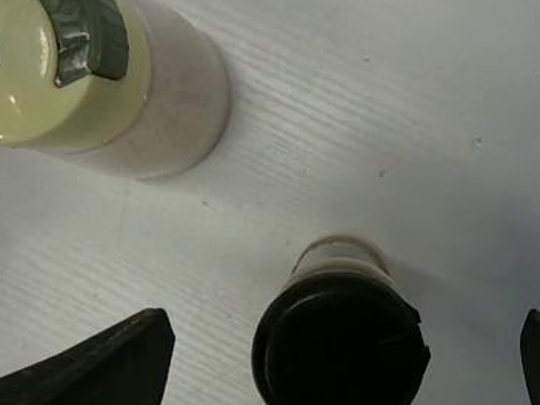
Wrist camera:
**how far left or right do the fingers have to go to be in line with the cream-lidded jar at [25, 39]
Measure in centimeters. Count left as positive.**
+6.9

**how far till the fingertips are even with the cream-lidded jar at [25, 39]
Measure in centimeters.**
3.5

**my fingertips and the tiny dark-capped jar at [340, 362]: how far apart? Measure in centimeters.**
1.3

